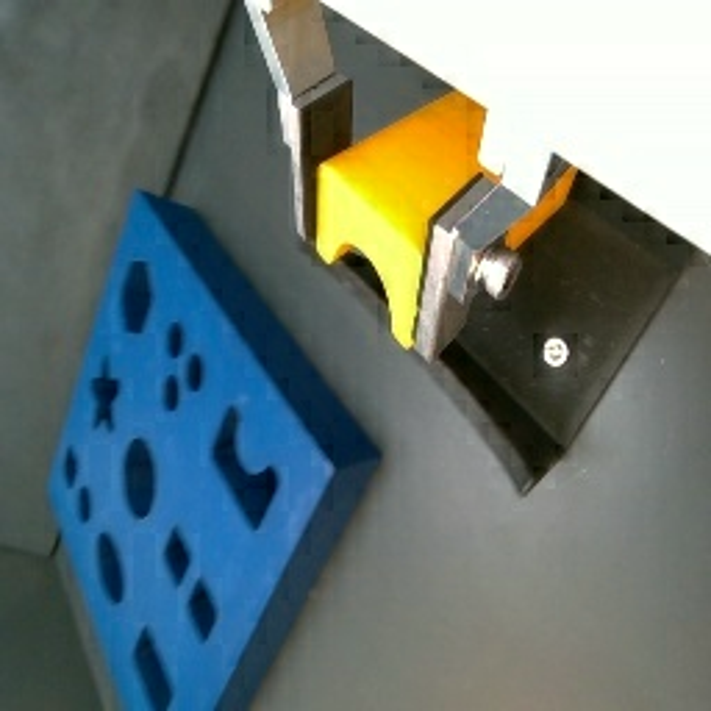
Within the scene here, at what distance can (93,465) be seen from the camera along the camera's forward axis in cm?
34.3

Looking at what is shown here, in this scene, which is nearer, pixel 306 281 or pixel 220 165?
pixel 306 281

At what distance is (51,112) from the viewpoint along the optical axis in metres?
0.338

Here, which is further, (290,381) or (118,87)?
(118,87)

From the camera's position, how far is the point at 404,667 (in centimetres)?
24.2

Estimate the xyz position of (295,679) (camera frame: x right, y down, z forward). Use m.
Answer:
(-0.034, 0.159, 0.286)

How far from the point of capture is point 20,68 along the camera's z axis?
1.071 ft

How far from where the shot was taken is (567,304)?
19.5 cm

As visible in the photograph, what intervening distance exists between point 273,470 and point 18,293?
0.918 ft

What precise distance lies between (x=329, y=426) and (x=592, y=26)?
0.197 meters

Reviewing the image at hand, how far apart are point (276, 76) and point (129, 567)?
285 millimetres

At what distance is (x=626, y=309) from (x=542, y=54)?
0.475 feet

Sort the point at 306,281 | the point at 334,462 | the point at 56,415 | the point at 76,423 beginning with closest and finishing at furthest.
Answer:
the point at 334,462
the point at 306,281
the point at 76,423
the point at 56,415

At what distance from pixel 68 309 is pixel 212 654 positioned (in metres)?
0.274

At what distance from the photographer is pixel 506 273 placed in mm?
105

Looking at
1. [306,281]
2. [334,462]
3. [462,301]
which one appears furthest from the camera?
[306,281]

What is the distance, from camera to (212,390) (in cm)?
26.4

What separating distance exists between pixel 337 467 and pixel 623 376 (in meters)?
0.133

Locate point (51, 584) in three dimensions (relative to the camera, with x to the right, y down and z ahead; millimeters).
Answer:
(-318, 183, 463)

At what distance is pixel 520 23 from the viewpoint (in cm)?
6.9

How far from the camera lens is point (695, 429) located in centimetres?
17.3

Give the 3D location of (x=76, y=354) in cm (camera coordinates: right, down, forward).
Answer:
(-25.5, -0.3, 40.6)
